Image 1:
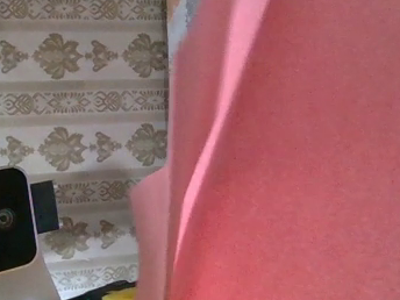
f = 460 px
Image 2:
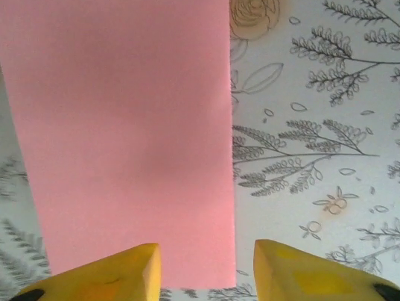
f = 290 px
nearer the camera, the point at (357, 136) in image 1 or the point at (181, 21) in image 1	The point at (357, 136) in image 1.
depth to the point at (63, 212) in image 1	27.3in.
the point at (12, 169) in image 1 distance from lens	7.2in.
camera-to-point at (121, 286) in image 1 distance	7.2in.
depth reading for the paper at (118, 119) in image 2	5.4in.
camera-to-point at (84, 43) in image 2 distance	5.2in.
